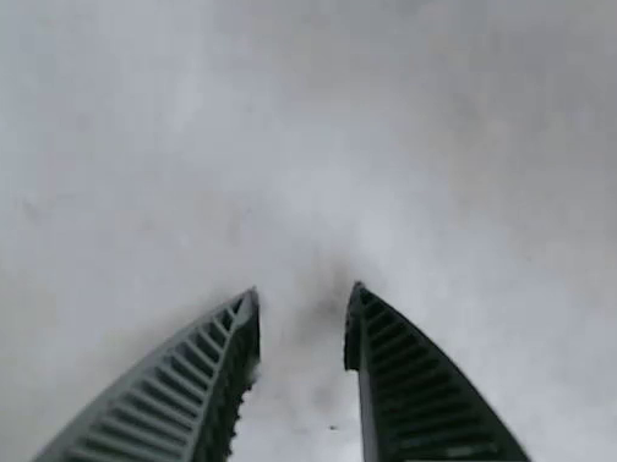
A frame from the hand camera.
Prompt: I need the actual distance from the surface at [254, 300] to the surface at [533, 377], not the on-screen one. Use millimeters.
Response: 68 mm

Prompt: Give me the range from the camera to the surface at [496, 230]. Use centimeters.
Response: 13 cm

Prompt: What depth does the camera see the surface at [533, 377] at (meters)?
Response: 0.13 m

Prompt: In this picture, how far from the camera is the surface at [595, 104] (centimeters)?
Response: 12 cm

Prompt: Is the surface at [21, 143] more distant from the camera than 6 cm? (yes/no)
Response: Yes

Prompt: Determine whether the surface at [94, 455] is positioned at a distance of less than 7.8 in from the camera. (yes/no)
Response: Yes

